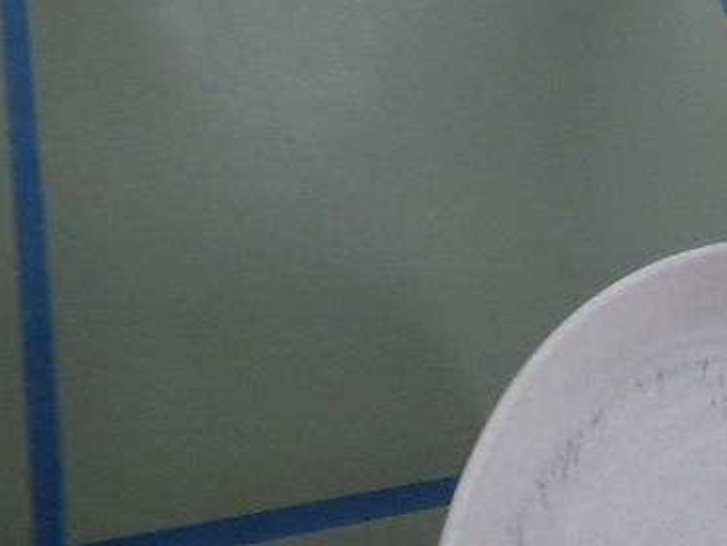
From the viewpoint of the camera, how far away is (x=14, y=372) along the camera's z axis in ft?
0.930

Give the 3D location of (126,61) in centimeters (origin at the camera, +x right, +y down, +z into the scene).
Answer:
(-8.8, -7.8, 33.7)

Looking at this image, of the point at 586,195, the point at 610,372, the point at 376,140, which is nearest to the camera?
the point at 610,372

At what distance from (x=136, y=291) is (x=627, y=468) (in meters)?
0.170

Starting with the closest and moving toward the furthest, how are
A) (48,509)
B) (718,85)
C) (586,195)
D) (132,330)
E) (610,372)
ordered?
1. (610,372)
2. (48,509)
3. (132,330)
4. (586,195)
5. (718,85)

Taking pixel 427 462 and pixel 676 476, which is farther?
pixel 427 462

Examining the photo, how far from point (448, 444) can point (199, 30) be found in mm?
185

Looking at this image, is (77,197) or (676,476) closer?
(676,476)

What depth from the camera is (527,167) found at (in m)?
0.396

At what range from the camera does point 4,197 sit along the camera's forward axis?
30.1 cm

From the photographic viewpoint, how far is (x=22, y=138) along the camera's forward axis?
1.019ft

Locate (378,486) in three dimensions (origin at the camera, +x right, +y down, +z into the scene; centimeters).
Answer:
(0.5, 7.4, 31.7)

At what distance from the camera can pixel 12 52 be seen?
0.320 metres

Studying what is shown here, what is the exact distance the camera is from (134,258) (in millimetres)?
312

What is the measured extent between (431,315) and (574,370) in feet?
0.485

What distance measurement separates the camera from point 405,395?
1.096 ft

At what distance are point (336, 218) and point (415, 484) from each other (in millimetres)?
103

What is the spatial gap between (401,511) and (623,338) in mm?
133

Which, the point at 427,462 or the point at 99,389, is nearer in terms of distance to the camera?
the point at 99,389

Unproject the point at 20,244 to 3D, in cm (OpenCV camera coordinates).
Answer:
(-11.2, -0.9, 29.8)

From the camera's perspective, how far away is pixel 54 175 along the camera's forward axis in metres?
0.311

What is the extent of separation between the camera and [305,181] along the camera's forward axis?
0.349 meters

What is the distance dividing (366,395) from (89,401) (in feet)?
0.314
